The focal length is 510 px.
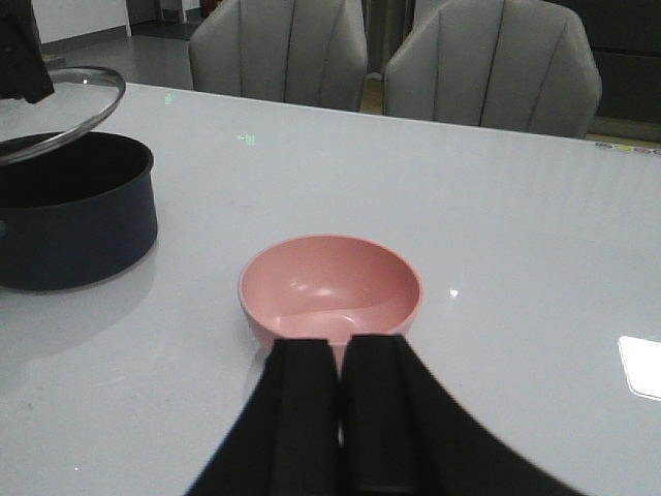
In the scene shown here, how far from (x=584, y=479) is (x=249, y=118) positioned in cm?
71.9

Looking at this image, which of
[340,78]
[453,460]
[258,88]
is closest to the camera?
[453,460]

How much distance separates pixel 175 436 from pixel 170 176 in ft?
1.32

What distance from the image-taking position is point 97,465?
1.010 feet

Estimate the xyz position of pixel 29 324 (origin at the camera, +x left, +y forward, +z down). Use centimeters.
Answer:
(23.8, 41.1, 7.1)

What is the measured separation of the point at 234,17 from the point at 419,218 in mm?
986

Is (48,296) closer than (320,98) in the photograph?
Yes

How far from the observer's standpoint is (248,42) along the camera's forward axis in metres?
1.36

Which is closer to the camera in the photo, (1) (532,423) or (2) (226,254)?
(1) (532,423)

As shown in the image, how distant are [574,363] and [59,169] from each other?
52.6cm

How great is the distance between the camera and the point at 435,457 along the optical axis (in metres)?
0.07

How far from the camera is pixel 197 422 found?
0.34m

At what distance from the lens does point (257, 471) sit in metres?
0.07

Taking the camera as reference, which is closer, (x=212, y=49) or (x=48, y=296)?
(x=48, y=296)

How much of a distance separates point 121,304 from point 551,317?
14.63 inches

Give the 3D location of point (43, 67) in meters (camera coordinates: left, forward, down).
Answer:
(0.226, 0.410, -0.135)

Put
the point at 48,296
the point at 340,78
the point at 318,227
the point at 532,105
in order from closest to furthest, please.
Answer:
the point at 48,296
the point at 318,227
the point at 532,105
the point at 340,78

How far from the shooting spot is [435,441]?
0.08 meters

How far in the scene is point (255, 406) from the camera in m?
0.09

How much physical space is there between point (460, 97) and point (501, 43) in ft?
0.49

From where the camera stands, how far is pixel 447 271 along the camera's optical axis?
1.646 feet

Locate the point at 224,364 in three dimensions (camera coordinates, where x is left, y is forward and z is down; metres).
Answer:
(0.077, 0.382, 0.096)

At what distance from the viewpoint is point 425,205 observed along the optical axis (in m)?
0.62
